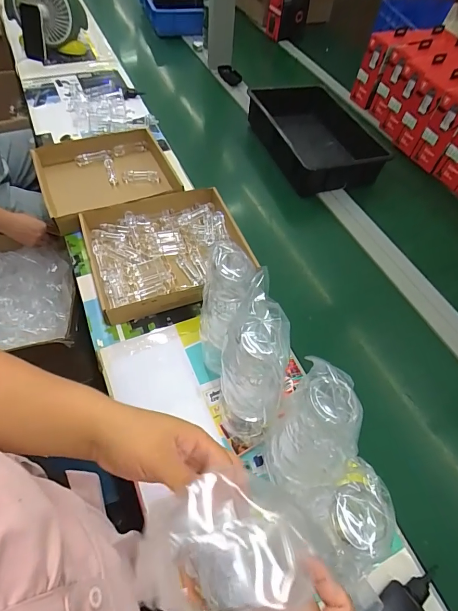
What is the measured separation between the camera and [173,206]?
2.825ft

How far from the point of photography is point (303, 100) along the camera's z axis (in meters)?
1.150

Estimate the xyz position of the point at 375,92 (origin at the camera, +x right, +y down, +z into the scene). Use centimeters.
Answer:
(50.2, -72.8, 124.8)

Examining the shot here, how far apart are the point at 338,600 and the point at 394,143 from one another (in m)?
1.234

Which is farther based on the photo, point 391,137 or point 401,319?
point 391,137

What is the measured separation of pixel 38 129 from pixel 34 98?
0.556 feet

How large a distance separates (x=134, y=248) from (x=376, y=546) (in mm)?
684

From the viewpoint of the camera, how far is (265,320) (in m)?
0.353

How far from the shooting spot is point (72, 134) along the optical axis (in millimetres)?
1043

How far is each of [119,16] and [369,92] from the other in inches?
66.17

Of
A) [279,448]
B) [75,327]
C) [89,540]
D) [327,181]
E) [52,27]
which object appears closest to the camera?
[89,540]

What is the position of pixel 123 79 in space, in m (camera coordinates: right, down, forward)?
(-0.353, -0.754, 1.215)

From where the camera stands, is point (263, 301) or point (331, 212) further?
point (331, 212)

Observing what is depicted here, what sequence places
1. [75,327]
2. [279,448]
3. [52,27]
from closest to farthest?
[279,448], [75,327], [52,27]

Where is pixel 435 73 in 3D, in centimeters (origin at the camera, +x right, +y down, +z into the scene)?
(58.9, -66.1, 103.8)

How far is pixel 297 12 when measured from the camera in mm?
1603

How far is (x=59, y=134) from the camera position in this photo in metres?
1.049

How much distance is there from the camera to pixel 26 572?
0.664ft

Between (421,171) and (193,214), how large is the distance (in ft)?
2.459

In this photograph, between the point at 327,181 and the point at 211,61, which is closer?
the point at 327,181

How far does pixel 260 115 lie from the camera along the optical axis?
106.6cm

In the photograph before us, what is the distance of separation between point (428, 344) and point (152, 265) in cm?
62.8

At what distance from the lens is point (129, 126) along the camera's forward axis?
1.044 meters
